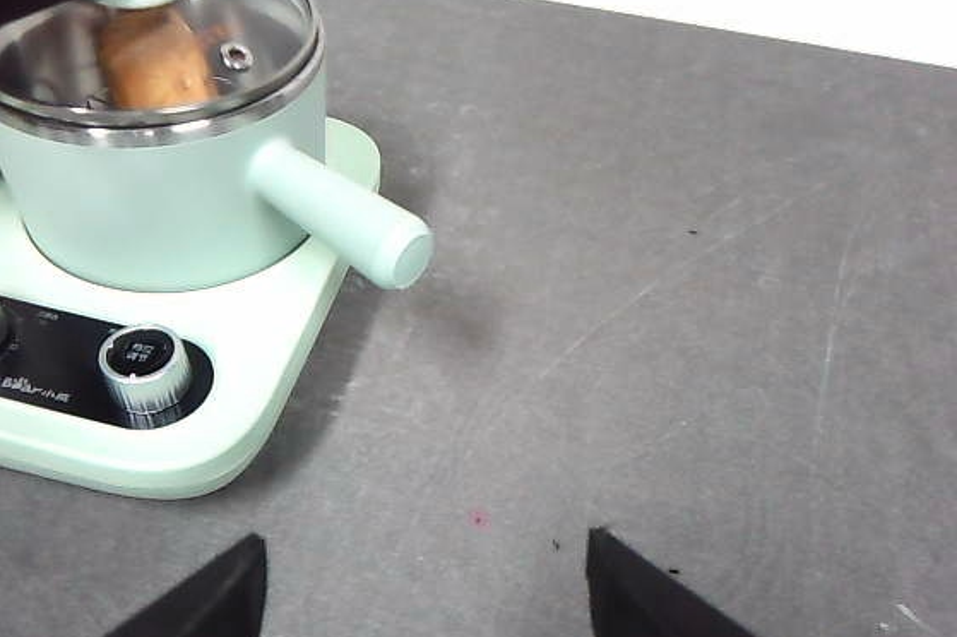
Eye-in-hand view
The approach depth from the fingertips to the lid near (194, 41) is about 0.27 m.
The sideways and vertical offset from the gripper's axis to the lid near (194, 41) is 0.10 m to the left and 0.08 m up.
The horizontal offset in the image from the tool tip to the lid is 0.10 m to the left.
